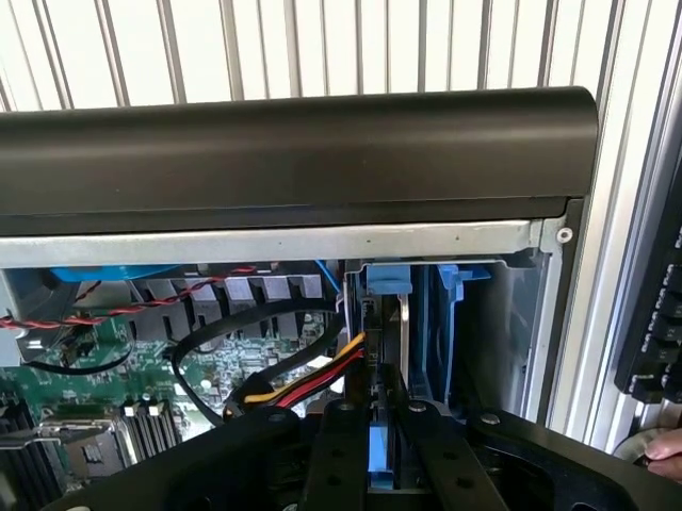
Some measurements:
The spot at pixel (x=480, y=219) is 176 mm above the table.
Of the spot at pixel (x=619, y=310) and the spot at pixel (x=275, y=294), the spot at pixel (x=619, y=310) is lower.
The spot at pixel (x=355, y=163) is 177 mm above the table.
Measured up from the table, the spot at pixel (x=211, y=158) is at 177 mm.
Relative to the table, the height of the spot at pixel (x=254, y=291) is 103 mm.
